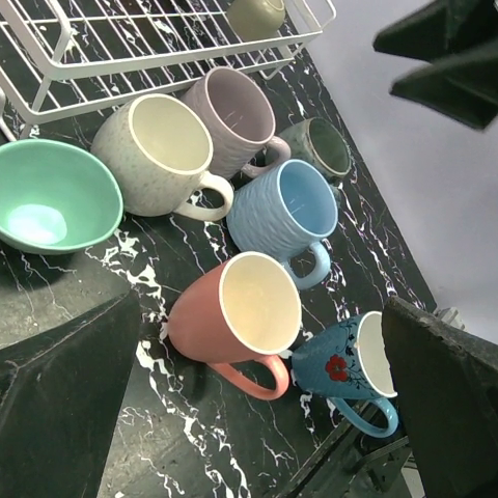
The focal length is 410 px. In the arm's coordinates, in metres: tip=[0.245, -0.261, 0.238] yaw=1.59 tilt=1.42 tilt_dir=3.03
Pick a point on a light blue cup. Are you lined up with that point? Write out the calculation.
Light blue cup: pixel (282, 215)
Where the gripper would land, going straight down: (64, 386)
Error right in the picture ≈ 0.141 m
Error up in the picture ≈ 0.170 m
Picture right, in the arm's axes = (cos(yaw), sin(yaw)) = (cos(1.59), sin(1.59)) = (-0.019, 1.000)
Picture up, in the arm's axes = (-sin(yaw), cos(yaw)) = (-1.000, -0.019)
Move = error right * picture right + error up * picture up = 0.141 * (-0.019, 1.000) + 0.170 * (-1.000, -0.019) = (-0.173, 0.138) m
New position = tip + move = (0.245, -0.261) + (-0.173, 0.138) = (0.072, -0.123) m
Length of the move = sqrt((-0.173)^2 + 0.138^2) = 0.221 m
Lined up (within 0.02 m)? 0.221 >= 0.02, so no
